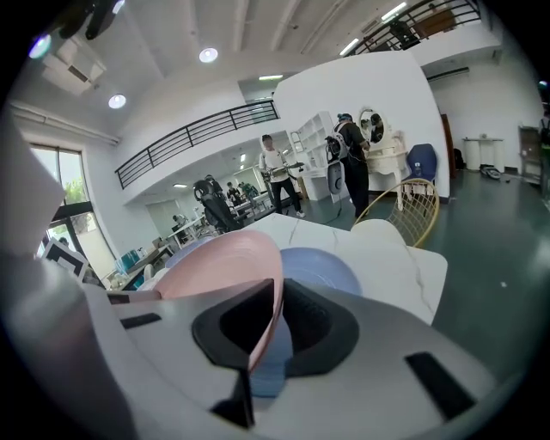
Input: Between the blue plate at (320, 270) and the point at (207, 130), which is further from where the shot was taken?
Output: the point at (207, 130)
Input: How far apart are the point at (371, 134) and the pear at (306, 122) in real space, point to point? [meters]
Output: not found
